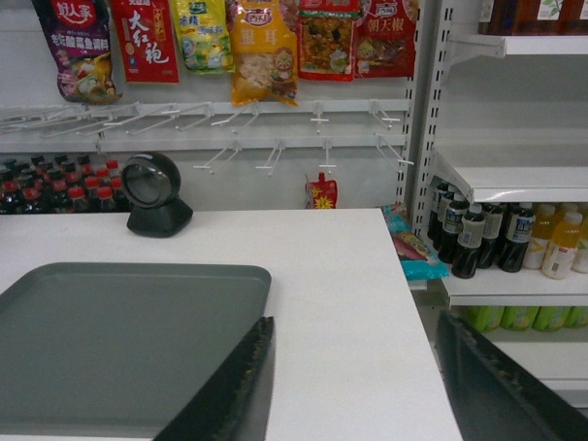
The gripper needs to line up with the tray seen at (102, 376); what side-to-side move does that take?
9.4 in left

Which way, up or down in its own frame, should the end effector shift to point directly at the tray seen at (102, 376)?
Down

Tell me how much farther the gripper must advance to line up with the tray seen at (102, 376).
Around 7.8 in

